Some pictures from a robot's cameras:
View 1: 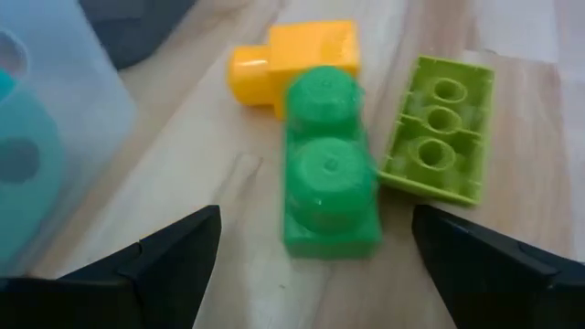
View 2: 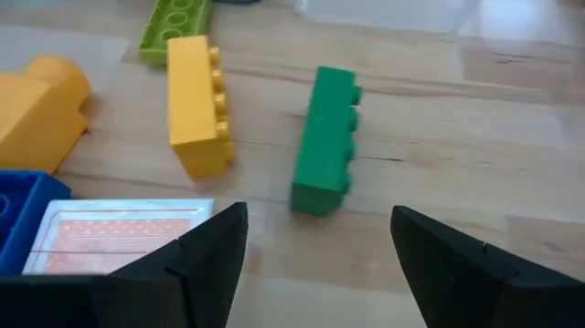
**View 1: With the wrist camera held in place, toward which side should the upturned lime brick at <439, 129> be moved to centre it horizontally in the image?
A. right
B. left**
B

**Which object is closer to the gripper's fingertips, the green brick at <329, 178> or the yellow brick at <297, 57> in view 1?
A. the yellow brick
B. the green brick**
B

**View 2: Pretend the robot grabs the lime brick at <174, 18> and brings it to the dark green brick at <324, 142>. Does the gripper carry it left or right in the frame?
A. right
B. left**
A

